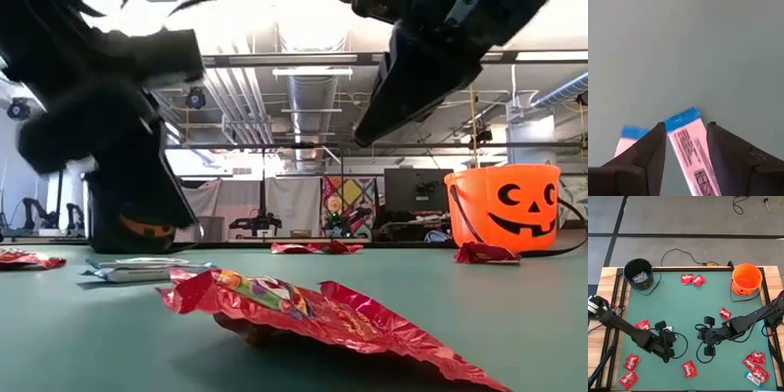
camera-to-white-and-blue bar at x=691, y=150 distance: 5.3 inches
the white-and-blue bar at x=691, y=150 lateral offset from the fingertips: right: 0.2 inches
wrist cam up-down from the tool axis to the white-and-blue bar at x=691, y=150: down: 1.0 inches
